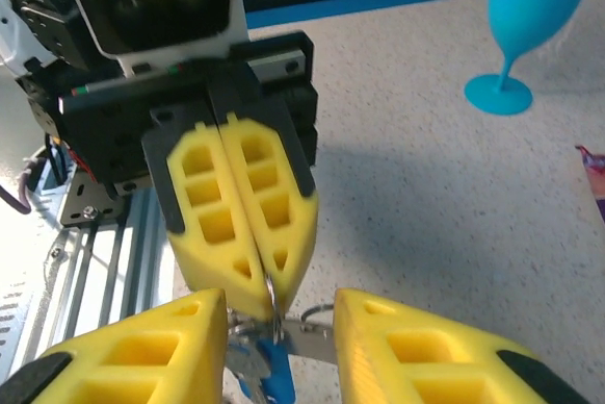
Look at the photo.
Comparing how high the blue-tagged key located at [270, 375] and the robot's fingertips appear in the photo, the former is lower.
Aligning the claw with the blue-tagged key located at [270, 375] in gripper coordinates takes 0.1in to the left and 1.9in down.
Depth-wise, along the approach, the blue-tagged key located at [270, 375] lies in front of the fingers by 0.7in.
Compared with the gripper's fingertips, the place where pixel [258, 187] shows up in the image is higher.
